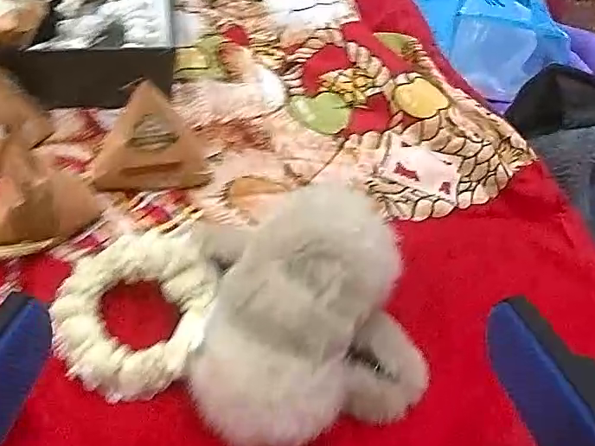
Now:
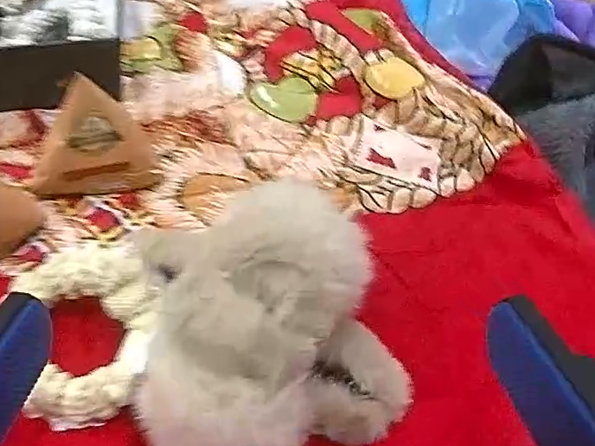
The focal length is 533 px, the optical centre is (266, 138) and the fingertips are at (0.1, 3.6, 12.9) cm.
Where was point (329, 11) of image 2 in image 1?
[363, 33]
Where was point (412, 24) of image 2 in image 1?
[438, 49]
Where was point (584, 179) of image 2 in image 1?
[588, 200]
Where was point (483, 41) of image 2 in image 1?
[503, 68]
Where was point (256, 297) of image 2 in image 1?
[306, 284]
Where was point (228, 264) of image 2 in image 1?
[282, 254]
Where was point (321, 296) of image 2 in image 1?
[359, 286]
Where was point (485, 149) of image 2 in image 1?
[500, 168]
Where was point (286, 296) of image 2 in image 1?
[332, 284]
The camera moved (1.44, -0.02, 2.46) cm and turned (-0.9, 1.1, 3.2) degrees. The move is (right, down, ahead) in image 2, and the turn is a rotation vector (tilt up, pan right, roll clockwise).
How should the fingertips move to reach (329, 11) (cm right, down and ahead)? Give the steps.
Same point in image 1: (363, 33)
Lens distortion: small
Corrected for the turn = (363, 33) rotated by (0.9, -1.1, -3.2) degrees = (347, 20)
Parallax in x = 347 - 329 = 18 px
Pixels from centre = 347 - 266 = 81 px
Depth = (focal length × move right - pixels from centre × move ahead) / parallax = (533 × 1.44 - 81 × 2.46) / 18 = (767.52 - 199.26) / 18 = 568.26 / 18 = 31.6 cm
Right of the camera ≈ 3.8 cm
Down from the camera ≈ -7.7 cm
Offset = (right, down, depth) - fingertips = (3.8, -7.7, 31.6) - (0.1, 3.6, 12.9) = (3.7, -11.3, 18.7) cm
Between the fingers? no
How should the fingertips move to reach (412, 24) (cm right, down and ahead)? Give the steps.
Same point in image 1: (438, 49)
Lens distortion: too large to triangulate
Depth by eye ≈ 31.6 cm
Right of the camera ≈ 9.0 cm
Down from the camera ≈ -7.1 cm
Offset = (right, down, depth) - fingertips = (9.0, -7.1, 31.6) - (0.1, 3.6, 12.9) = (8.9, -10.7, 18.7) cm
Between the fingers? no
